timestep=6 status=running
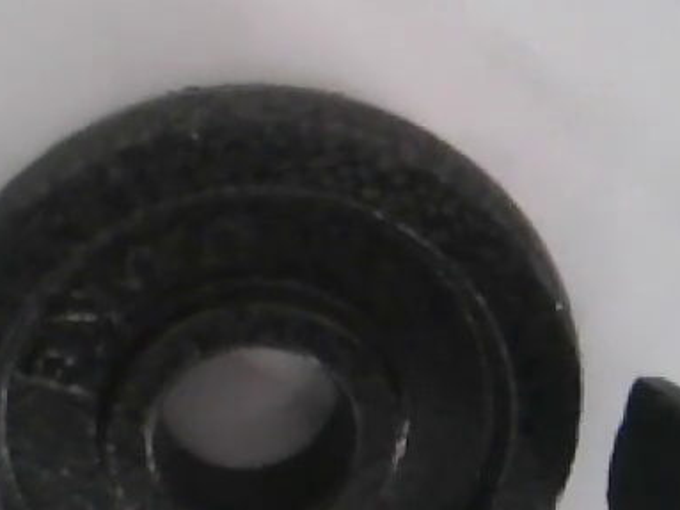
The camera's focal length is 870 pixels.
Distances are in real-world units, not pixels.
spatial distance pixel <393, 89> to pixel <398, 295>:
1.1 inches
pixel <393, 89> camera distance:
4.8 inches
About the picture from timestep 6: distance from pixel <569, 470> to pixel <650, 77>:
2.2 inches
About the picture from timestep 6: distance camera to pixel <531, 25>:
4.9 inches
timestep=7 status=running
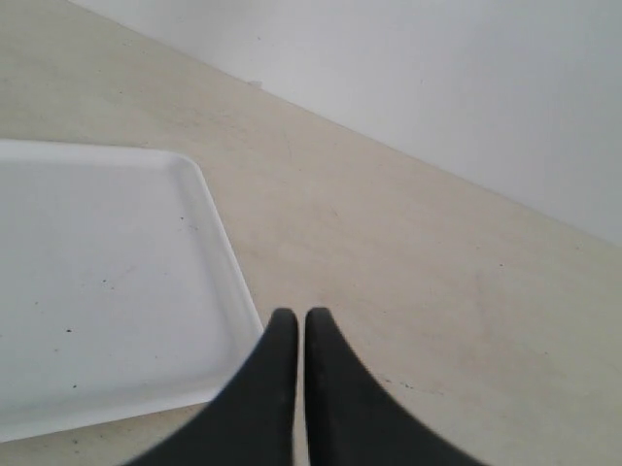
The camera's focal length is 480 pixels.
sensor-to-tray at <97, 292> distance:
12.7 inches
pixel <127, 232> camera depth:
14.8 inches
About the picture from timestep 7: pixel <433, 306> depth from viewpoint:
16.8 inches
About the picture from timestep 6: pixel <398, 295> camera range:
4.6 inches
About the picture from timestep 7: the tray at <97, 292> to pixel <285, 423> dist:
11.4 inches
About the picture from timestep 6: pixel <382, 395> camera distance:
4.8 inches
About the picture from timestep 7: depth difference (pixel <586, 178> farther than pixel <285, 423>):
21.0 inches
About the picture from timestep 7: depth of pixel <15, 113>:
17.8 inches
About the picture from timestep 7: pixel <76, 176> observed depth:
16.1 inches
